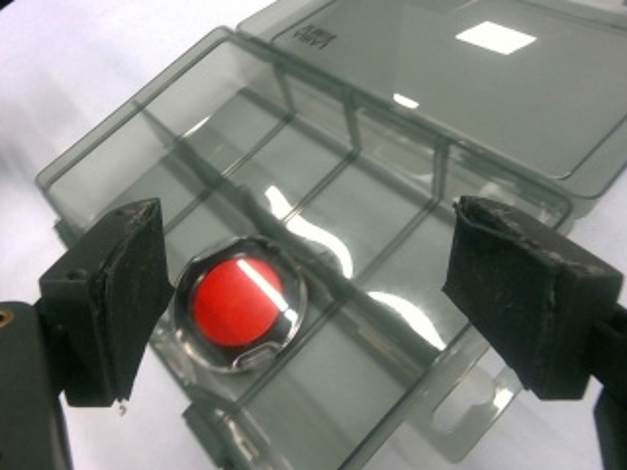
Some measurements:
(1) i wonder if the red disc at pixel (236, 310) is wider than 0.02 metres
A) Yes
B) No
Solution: A
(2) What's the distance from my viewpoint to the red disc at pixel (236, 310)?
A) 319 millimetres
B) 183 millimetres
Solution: B
